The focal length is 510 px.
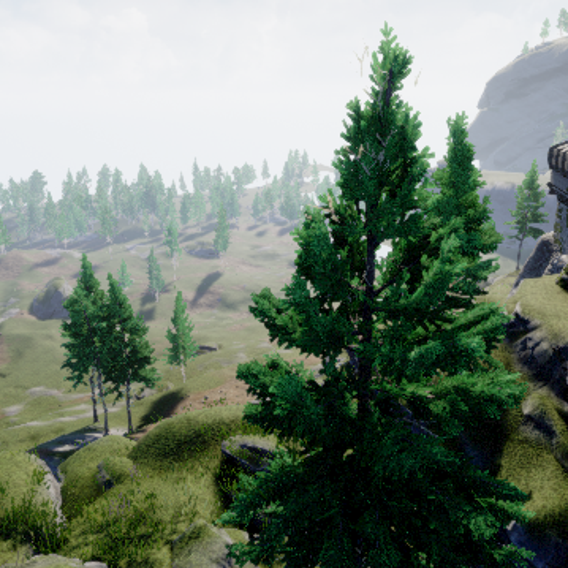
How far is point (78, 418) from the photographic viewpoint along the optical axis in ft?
167

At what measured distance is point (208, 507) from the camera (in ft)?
52.9

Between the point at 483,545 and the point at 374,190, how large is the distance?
6.36 meters

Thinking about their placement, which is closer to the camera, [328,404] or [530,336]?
[328,404]

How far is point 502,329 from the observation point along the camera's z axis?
303 inches

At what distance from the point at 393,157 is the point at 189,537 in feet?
36.9

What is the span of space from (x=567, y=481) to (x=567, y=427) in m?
1.69

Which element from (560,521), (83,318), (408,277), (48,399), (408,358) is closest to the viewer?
(408,358)

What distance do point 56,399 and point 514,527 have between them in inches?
2295

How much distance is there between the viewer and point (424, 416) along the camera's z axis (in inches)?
342

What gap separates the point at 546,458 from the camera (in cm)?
1449

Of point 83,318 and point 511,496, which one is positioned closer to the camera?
point 511,496

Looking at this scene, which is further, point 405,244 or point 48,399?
point 48,399

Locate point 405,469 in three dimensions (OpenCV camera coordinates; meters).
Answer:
(1.62, 2.45, 6.82)

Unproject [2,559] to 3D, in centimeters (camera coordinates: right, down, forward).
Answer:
(-747, 727, 1350)

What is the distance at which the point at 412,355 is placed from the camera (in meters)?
7.14

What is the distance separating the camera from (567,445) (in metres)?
14.3

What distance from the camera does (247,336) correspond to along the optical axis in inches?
3072

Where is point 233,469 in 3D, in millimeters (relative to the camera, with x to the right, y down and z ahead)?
(-1666, 6035, 16729)

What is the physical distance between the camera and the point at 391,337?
27.1 ft

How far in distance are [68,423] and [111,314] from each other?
16241mm

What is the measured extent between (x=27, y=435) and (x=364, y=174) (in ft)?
162

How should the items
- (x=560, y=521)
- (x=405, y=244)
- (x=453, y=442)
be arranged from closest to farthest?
(x=405, y=244) → (x=560, y=521) → (x=453, y=442)
